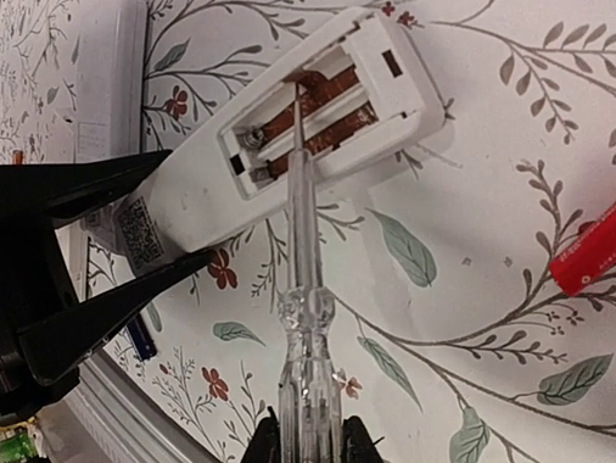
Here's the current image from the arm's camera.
From this vantage point, how far off is the point at column 359, row 444? [centimeters] Answer in JSON. -> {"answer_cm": 7.6}
From this vantage point, how far off is the point at column 48, row 212? [centimeters] Answer in JSON. -> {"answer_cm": 14.8}
From this vantage point, how far off is the point at column 273, row 227? [centimeters] Answer in JSON. -> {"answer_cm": 14.6}
From this vantage point, how far off is the point at column 93, row 112? [centimeters] Answer in JSON. -> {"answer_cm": 18.4}
From this vantage point, how far off is the point at column 188, row 445? [centimeters] Answer in JSON. -> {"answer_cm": 22.8}
From this vantage point, how far off is the point at column 264, row 78? [centimeters] Answer in JSON. -> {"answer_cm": 10.9}
Depth of the point at column 453, row 129 from the viewer? [centimeters] Answer in JSON. -> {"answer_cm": 10.1}
